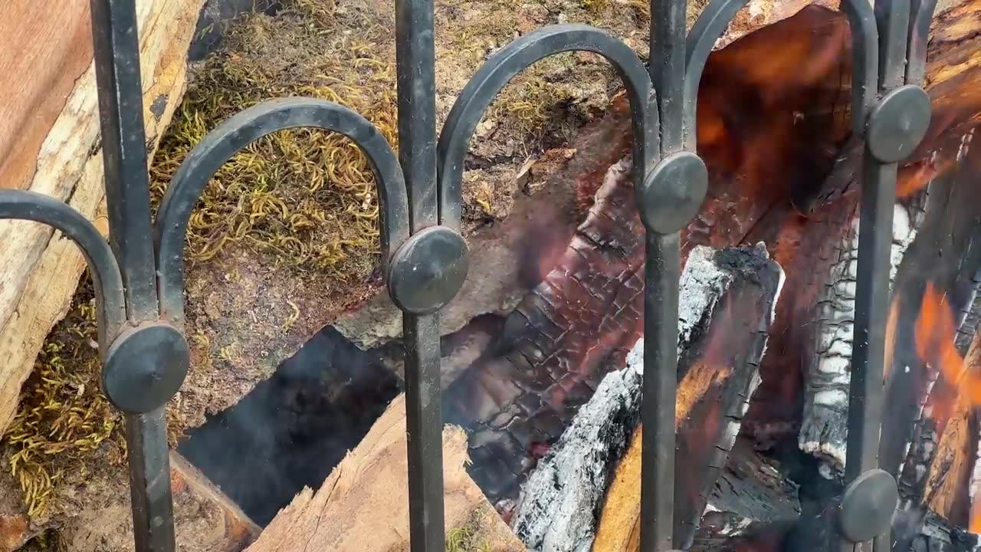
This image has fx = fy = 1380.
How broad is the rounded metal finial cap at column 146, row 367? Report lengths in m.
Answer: 0.04 meters.
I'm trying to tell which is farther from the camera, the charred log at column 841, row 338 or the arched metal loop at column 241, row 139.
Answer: The charred log.
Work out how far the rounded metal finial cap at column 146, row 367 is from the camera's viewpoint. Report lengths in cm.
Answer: 59 centimeters.
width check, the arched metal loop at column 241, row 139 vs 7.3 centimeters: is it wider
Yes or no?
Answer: Yes.
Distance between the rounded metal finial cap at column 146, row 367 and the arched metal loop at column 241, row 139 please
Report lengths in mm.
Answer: 106 millimeters.
